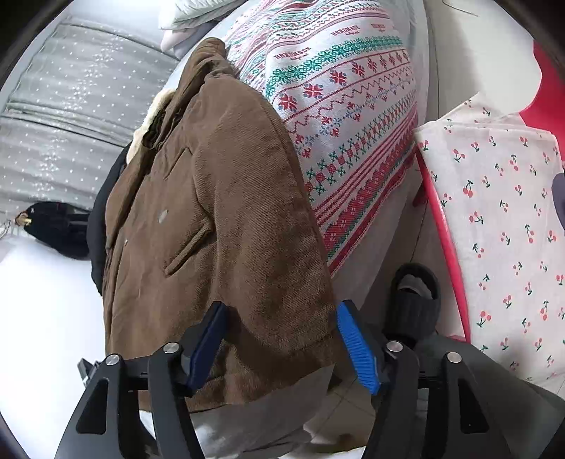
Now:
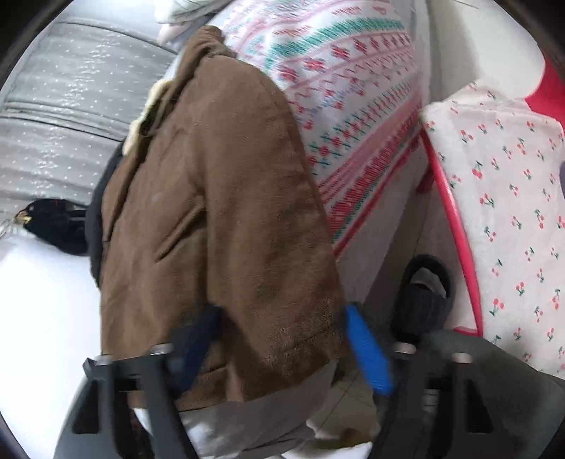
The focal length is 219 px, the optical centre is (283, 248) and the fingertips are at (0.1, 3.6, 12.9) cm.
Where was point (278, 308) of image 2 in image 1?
[278, 322]
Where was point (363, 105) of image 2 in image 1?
[359, 130]
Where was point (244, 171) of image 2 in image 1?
[248, 197]
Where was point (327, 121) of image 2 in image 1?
[324, 149]
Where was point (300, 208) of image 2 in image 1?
[298, 232]
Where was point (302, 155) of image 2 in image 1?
[301, 183]
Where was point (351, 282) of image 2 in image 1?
[346, 295]
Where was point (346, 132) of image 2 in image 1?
[341, 159]
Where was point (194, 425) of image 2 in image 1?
[197, 427]
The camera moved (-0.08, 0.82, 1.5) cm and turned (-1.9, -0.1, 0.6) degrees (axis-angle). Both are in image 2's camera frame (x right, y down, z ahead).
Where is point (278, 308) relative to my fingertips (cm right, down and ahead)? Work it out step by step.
In image 1: (278, 322)
Lens distortion: small
Corrected for the turn = (278, 322) rotated by (1.9, 0.1, -0.6) degrees = (279, 314)
Disparity in y = 314 - 308 = 6 px, too small to triangulate
Estimated depth ~ 10.7 cm
Right of the camera = (x - centre x) * depth / focal length = (278 - 283) * 10.7 / 219 = -0.2 cm
Down from the camera = (y - centre y) * depth / focal length = (308 - 248) * 10.7 / 219 = 2.9 cm
From the fingertips = (right, down, depth) - fingertips = (-0.2, 2.9, 10.7) - (0.1, 3.6, 12.9) = (-0.3, -0.7, -2.2) cm
If I closed now, would that point be between the fingertips? maybe
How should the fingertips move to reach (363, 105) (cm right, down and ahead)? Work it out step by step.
In image 1: (359, 130)
Lens distortion: too large to triangulate
Estimated depth ~ 13.3 cm
Right of the camera ~ 6.2 cm
Down from the camera ~ -10.9 cm
From the fingertips = (right, down, depth) - fingertips = (6.2, -10.9, 13.3) - (0.1, 3.6, 12.9) = (6.1, -14.5, 0.4) cm
If I closed now, would that point be between the fingertips? no
